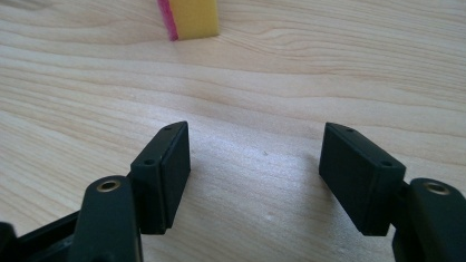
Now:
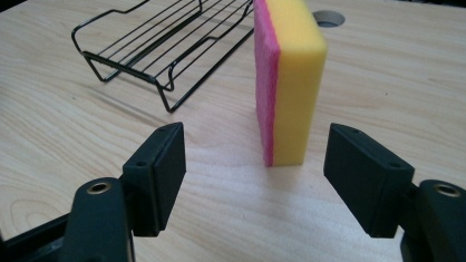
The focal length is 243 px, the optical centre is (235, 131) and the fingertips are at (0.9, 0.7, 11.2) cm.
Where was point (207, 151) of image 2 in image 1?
[92, 30]
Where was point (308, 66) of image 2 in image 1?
out of view
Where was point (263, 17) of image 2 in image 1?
out of view
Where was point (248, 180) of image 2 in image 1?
[146, 56]
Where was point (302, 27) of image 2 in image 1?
out of view
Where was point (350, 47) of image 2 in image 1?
out of view
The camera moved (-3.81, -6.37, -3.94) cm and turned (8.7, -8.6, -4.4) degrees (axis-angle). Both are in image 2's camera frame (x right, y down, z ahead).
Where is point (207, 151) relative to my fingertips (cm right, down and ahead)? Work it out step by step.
In image 1: (92, 30)
Lens distortion: small
Corrected for the turn = (92, 30) rotated by (-8.7, 8.6, 4.4) degrees = (149, 68)
Parallax in y = 68 - 151 = -83 px
Pixels from centre = 68 - 131 = -63 px
Depth = (focal length · move down - pixels from centre · move ahead) / parallax = (243 · (-6.37) - (-63) · (-3.94)) / (-83) = (-1547.91 - 248.22) / (-83) = -1796.13 / (-83) = 21.6 cm
Right of the camera = (x - centre x) · depth / focal length = (207 - 235) · 21.6 / 243 = -2.5 cm
Down from the camera = (y - centre y) · depth / focal length = (151 - 131) · 21.6 / 243 = 1.8 cm
Offset = (right, down, depth) - fingertips = (-2.5, 1.8, 21.6) - (0.9, 0.7, 11.2) = (-3.4, 1.1, 10.4) cm
Would closing now pinch that exact spot? no
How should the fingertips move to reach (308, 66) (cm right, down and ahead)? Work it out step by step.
In image 1: out of view, so can't triangulate
Estimated depth ≈ 12.1 cm
Right of the camera = (x - centre x) · depth / focal length = (308 - 235) · 12.1 / 243 = 3.6 cm
Down from the camera = (y - centre y) · depth / focal length = (66 - 131) · 12.1 / 243 = -3.2 cm
Offset = (right, down, depth) - fingertips = (3.6, -3.2, 12.1) - (0.9, 0.7, 11.2) = (2.7, -3.9, 0.9) cm
Would closing now pinch that exact spot? no
